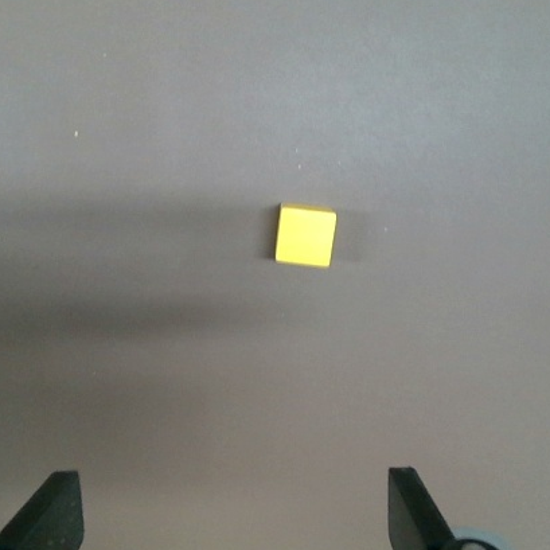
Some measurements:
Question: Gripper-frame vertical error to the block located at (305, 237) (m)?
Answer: 0.070 metres up

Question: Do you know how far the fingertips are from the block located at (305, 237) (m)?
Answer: 0.328 metres

